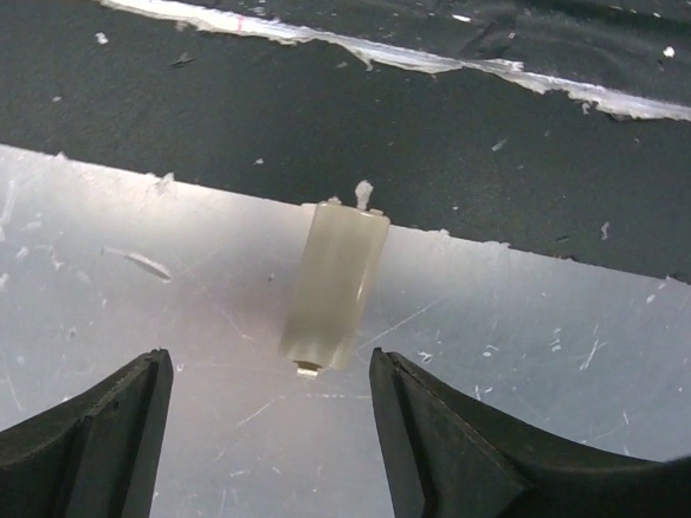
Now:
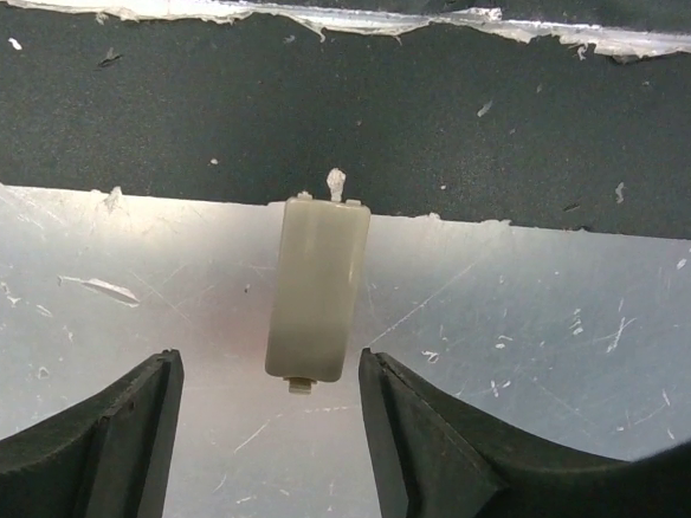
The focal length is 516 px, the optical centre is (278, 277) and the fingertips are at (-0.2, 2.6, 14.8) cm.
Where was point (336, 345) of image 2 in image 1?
[344, 339]
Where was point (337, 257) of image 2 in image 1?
[356, 259]
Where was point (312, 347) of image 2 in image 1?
[322, 338]
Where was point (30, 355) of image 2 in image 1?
[63, 316]
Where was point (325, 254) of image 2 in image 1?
[345, 256]
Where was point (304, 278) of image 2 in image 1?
[324, 275]
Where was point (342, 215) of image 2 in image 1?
[365, 222]
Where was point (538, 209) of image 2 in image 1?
[534, 237]
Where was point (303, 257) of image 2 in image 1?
[325, 255]
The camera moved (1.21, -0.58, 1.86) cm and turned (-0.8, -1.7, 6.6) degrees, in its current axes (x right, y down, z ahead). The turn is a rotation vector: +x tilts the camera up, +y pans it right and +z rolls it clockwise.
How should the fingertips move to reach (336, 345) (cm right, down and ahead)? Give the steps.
Match in image 1: (344, 339)
Lens distortion: small
Without the rotation = (344, 339) rotated by (0.8, 1.7, -6.6) degrees = (366, 323)
Disparity in x = 366 − 336 = 30 px
Pixels from centre = 366 − 278 = 88 px
Depth = (focal length × move right − pixels from centre × move ahead) ÷ disparity = (516 × 1.21 − 88 × 1.86) ÷ 30 = (624.36 − 163.68) ÷ 30 = 460.68 ÷ 30 = 15.4 cm
Right of the camera = (x − centre x) × depth ÷ focal length = (336 − 278) × 15.4 ÷ 516 = 1.7 cm
Down from the camera = (y − centre y) × depth ÷ focal length = (345 − 277) × 15.4 ÷ 516 = 2.0 cm
From the fingertips = (right, down, depth) − fingertips = (1.7, 2.0, 15.4) − (-0.2, 2.6, 14.8) = (1.9, -0.6, 0.6) cm
Would the fingertips close on that exact spot? maybe
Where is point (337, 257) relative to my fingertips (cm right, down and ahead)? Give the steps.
Match in image 1: (356, 259)
Lens distortion: small
Without the rotation = (356, 259) rotated by (0.8, 1.7, -6.6) degrees = (369, 242)
Disparity in x = 369 − 337 = 32 px
Pixels from centre = 369 − 278 = 91 px
Depth = (focal length × move right − pixels from centre × move ahead) ÷ disparity = (516 × 1.21 − 91 × 1.86) ÷ 32 = (624.36 − 169.26) ÷ 32 = 455.1 ÷ 32 = 14.2 cm
Right of the camera = (x − centre x) × depth ÷ focal length = (337 − 278) × 14.2 ÷ 516 = 1.6 cm
Down from the camera = (y − centre y) × depth ÷ focal length = (257 − 277) × 14.2 ÷ 516 = -0.6 cm
From the fingertips = (right, down, depth) − fingertips = (1.6, -0.6, 14.2) − (-0.2, 2.6, 14.8) = (1.8, -3.2, -0.6) cm
Would the fingertips close on that exact spot? no
